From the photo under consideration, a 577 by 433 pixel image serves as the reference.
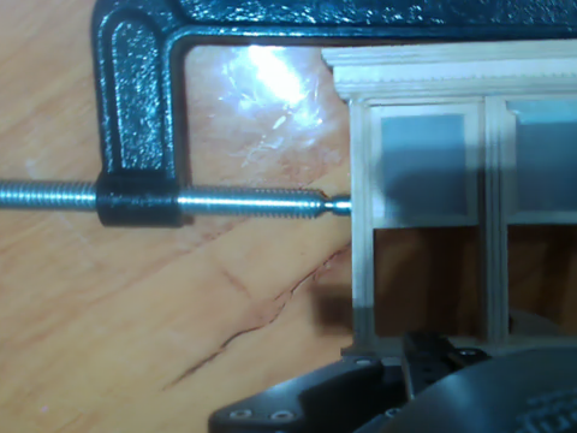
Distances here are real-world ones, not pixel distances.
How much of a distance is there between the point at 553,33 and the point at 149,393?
0.921 ft

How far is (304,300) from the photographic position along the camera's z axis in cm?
29.7

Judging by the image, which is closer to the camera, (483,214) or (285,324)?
(483,214)

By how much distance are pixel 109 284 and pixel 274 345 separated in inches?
3.73

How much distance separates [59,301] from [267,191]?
130 millimetres

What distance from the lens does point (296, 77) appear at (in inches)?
10.86

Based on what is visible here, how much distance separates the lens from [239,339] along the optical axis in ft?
0.993

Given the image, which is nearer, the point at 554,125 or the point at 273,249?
the point at 554,125

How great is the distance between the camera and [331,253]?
11.48 inches

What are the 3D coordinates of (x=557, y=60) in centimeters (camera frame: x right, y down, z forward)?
(12.1, -7.0, 23.9)

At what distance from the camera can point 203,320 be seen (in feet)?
0.991

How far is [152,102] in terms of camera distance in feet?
0.881

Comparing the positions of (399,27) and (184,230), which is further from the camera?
(184,230)

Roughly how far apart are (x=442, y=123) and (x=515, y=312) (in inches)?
4.45

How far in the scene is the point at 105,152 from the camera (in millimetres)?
273

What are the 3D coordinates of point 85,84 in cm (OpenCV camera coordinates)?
(-10.1, -6.6, 28.3)

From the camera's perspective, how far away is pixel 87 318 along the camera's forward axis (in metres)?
0.305

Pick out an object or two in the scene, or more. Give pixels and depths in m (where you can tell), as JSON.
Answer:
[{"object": "sliding window", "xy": [494, 197]}, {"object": "black C-clamp", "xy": [131, 120], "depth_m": 0.270}]
